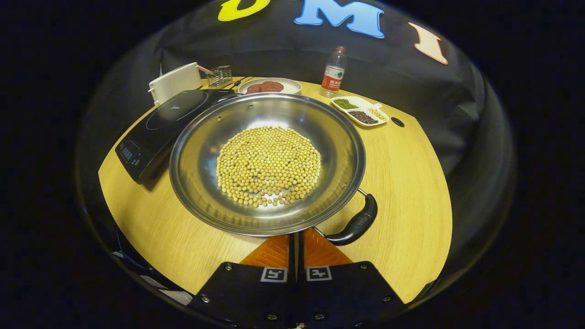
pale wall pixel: pale wall not found
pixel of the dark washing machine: not in view
pot visible: yes
